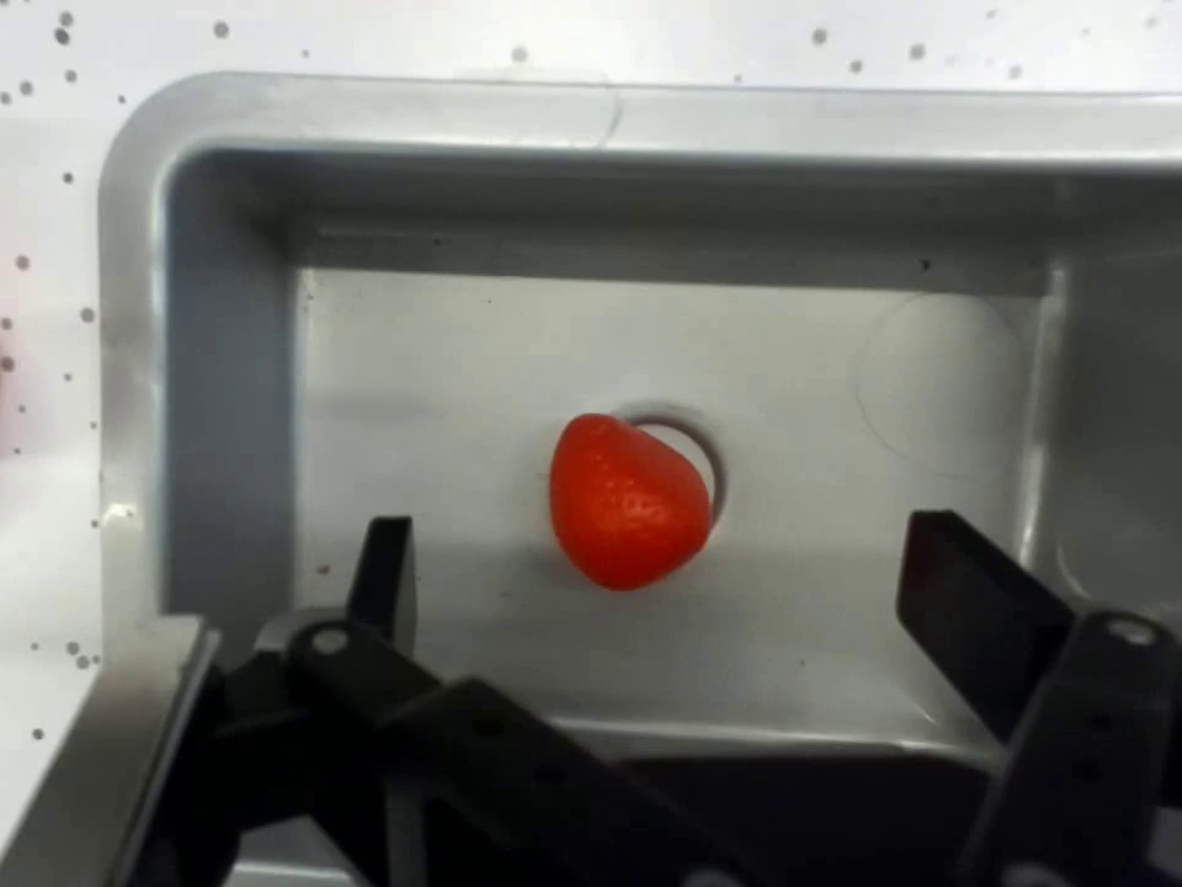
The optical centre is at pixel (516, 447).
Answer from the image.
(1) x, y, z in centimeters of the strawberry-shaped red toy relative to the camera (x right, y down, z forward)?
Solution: [2.8, 1.5, 22.2]
